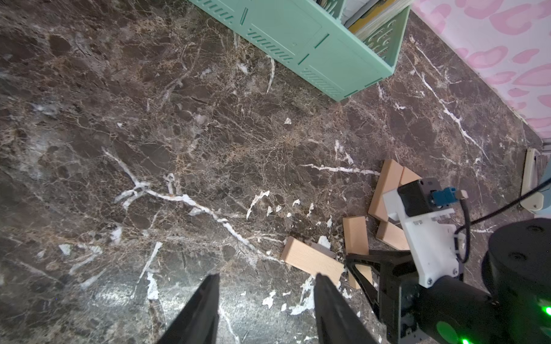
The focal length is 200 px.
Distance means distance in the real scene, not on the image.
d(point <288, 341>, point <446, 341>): 171 mm
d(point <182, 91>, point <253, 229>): 168 mm
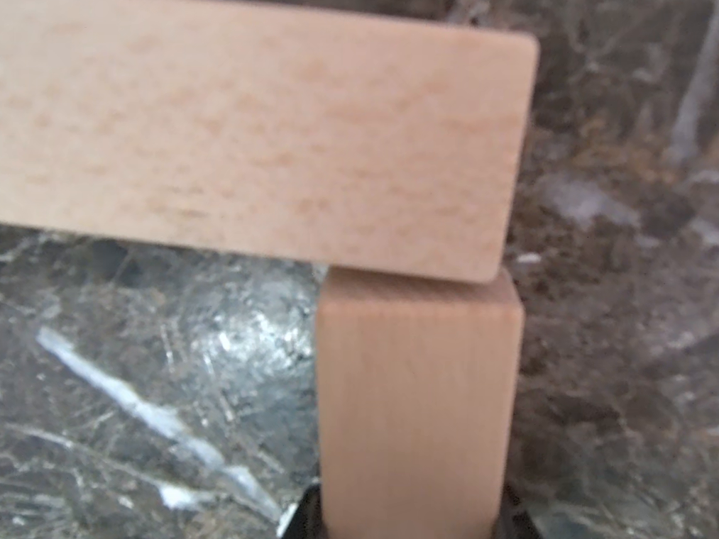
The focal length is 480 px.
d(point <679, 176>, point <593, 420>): 44 mm
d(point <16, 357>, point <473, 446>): 88 mm
